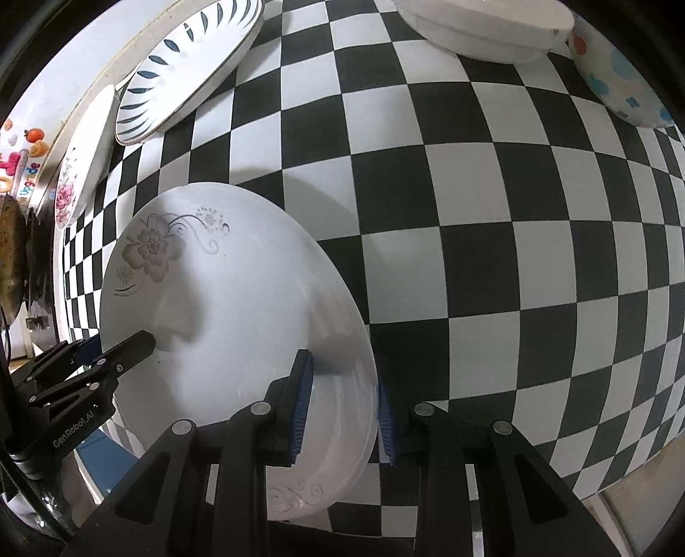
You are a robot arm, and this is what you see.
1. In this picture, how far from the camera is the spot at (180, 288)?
0.153 m
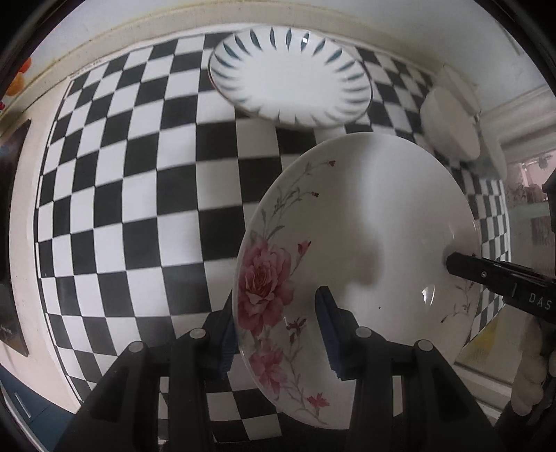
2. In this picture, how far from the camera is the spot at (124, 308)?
0.169 m
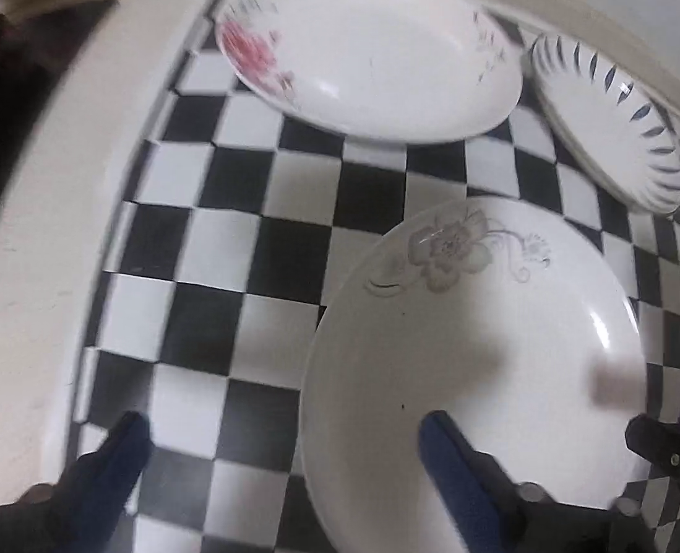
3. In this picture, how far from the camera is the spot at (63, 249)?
0.231 m
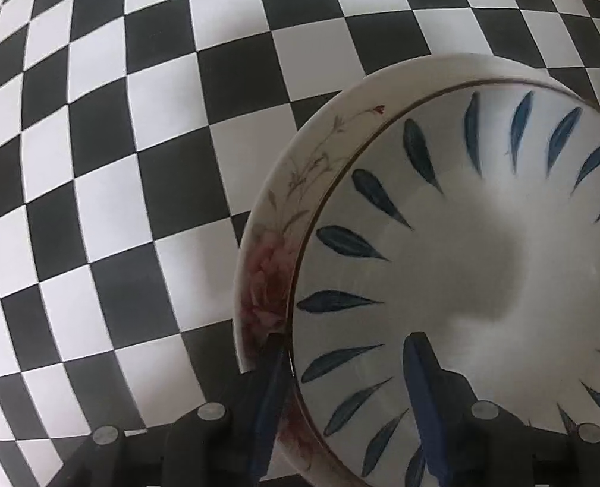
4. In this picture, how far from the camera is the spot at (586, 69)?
0.183 m
